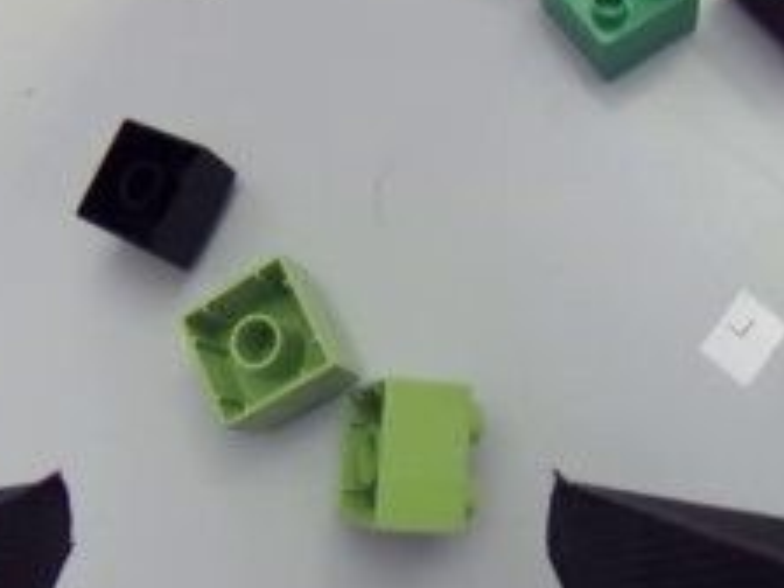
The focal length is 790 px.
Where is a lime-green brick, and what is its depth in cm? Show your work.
Position in the image: (411, 456)
Edges: (404, 534), (412, 380)
Size in the image = √((412 - 404)² + (534 - 380)²) = 154 px
Real size ≈ 3.1 cm
Distance = focal length × real size / size in the image = 790 × 3.1 / 154 = 15.9 cm
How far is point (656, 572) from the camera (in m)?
0.08
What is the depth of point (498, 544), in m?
0.18
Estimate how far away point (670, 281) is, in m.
0.17
